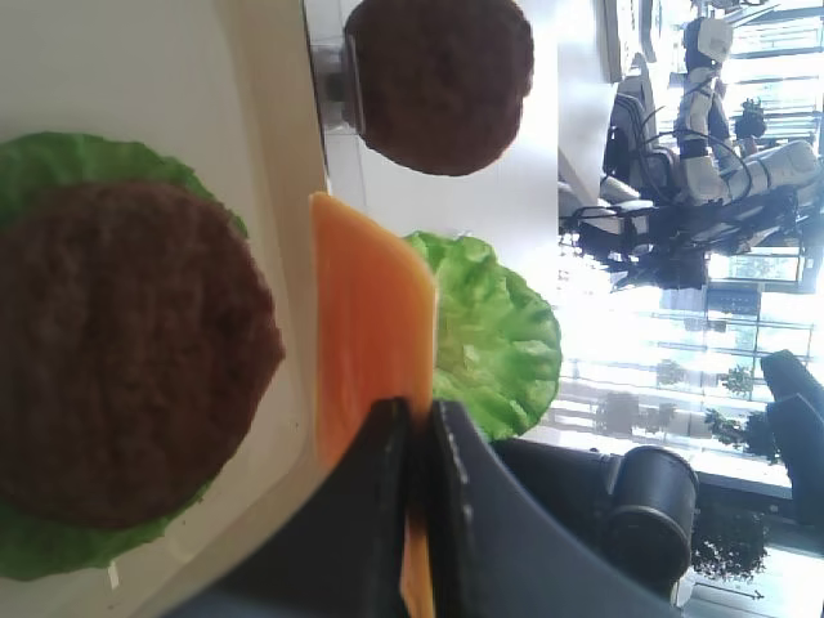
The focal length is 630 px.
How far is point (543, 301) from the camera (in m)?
0.300
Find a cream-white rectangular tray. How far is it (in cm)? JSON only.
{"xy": [204, 80], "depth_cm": 22.6}
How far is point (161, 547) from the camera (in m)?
0.226
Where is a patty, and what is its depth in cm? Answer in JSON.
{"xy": [142, 350], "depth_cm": 16.1}
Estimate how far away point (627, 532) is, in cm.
44.4
